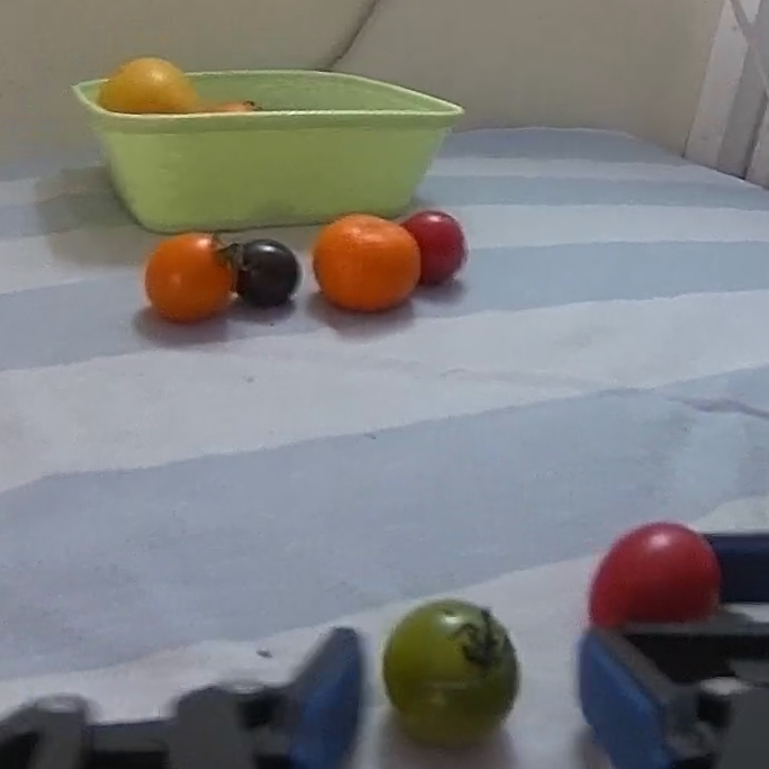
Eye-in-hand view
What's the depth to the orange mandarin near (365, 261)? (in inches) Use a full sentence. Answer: Relative to the camera, the orange mandarin near (365, 261) sits at a depth of 11.3 in.
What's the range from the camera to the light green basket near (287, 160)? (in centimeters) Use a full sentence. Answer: From the viewpoint of this photo, the light green basket near (287, 160) is 33.6 cm away.
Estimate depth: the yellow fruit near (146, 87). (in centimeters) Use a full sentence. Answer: Looking through the camera, the yellow fruit near (146, 87) is about 37.5 cm away.
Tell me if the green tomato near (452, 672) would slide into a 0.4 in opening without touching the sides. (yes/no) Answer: no
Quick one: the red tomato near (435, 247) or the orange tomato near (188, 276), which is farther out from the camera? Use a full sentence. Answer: Given the orange tomato near (188, 276) and the red tomato near (435, 247), the farther one from the lens is the red tomato.
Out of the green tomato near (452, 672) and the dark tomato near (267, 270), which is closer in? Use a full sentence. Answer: In the depth comparison of the green tomato near (452, 672) and the dark tomato near (267, 270), the closer one is the green tomato.
